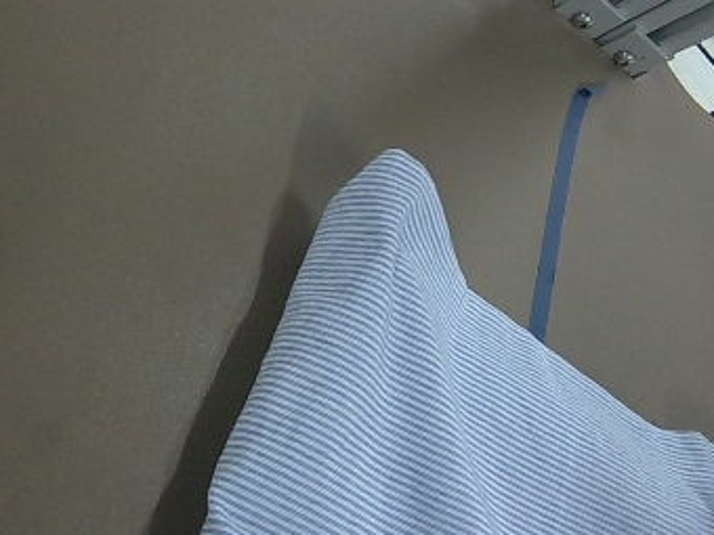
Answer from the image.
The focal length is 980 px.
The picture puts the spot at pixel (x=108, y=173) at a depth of 0.299m.
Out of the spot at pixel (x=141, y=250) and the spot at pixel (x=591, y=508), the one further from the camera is the spot at pixel (x=591, y=508).
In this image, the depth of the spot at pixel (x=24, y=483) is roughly 0.260m.
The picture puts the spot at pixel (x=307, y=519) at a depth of 0.291m.
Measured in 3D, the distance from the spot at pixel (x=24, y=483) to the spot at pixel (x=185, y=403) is 0.055m.
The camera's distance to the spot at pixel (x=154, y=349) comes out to 0.294m.
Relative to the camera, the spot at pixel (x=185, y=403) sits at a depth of 0.297m.
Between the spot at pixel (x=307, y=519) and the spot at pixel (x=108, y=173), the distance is 0.121m.
